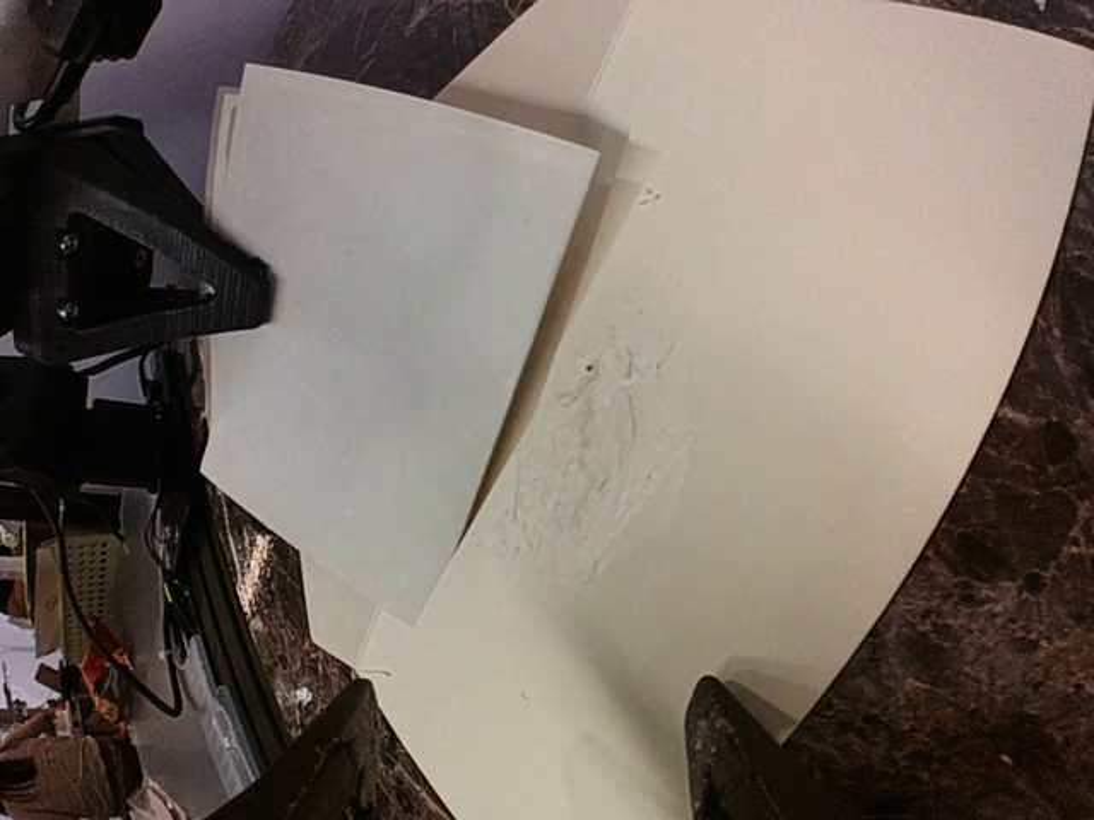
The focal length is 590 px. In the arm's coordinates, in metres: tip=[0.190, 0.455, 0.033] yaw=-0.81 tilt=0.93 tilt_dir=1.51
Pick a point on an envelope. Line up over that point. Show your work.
Envelope: pixel (821, 308)
Spot straight below the gripper: (609, 681)
Error right in the picture ≈ 0.047 m
Error up in the picture ≈ 0.067 m
Picture right, in the arm's axes = (cos(yaw), sin(yaw)) = (cos(-0.81), sin(-0.81)) = (0.689, -0.724)
Picture up, in the arm's axes = (-sin(yaw), cos(yaw)) = (0.724, 0.689)
Move = error right · picture right + error up · picture up = 0.047 · (0.689, -0.724) + 0.067 · (0.724, 0.689) = (0.081, 0.012) m
Goal = tip + move = (0.190, 0.455) + (0.081, 0.012) = (0.271, 0.467) m
Distance to move = √(0.081² + 0.012²) = 0.082 m
Lined up before the move (within 0.02 m)? 0.082 ≥ 0.02, so no
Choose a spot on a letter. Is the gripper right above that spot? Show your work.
Letter: pixel (385, 323)
Spot straight below the gripper: (609, 681)
Error right in the picture ≈ -0.047 m
Error up in the picture ≈ 0.080 m
Picture right, in the arm's axes = (cos(yaw), sin(yaw)) = (cos(-0.81), sin(-0.81)) = (0.689, -0.724)
Picture up, in the arm's axes = (-sin(yaw), cos(yaw)) = (0.724, 0.689)
Move = error right · picture right + error up · picture up = -0.047 · (0.689, -0.724) + 0.080 · (0.724, 0.689) = (0.026, 0.089) m
Goal = tip + move = (0.190, 0.455) + (0.026, 0.089) = (0.216, 0.544) m
Distance to move = √(0.026² + 0.089²) = 0.093 m
Lined up (within 0.02 m)? 0.093 ≥ 0.02, so no
